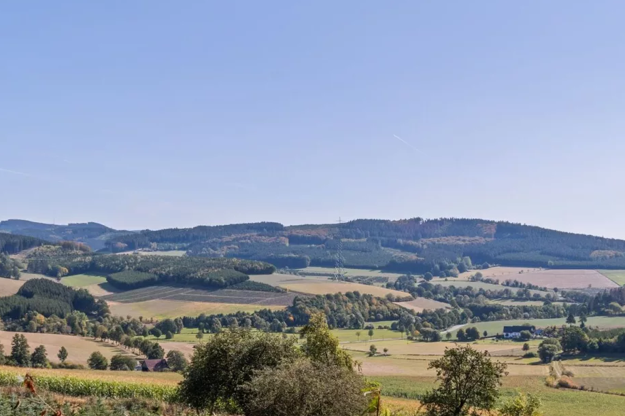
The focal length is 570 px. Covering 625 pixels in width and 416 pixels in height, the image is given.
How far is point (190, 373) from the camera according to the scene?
29797 millimetres

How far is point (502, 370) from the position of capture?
3029 centimetres

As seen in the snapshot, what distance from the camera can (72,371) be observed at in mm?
60239

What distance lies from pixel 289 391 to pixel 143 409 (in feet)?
45.3

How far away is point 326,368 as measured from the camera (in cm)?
2611

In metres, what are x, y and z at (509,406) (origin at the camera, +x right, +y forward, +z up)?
(10.33, 30.58, -10.65)

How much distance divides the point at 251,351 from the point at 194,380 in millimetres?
3698

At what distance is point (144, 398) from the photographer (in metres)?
41.6

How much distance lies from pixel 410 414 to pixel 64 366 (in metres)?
50.6

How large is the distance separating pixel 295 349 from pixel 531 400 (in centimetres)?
1242

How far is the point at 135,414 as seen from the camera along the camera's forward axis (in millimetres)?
29263

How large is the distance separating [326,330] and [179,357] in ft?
157

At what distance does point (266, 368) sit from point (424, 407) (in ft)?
46.4

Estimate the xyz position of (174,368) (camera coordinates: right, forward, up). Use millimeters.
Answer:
(-18650, 73808, -21747)

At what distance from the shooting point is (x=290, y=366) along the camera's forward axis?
25608mm

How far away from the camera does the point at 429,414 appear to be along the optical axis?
30053mm

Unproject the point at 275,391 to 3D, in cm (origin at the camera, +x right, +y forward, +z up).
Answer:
(-158, 2299, -768)

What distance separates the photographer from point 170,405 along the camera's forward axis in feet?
123
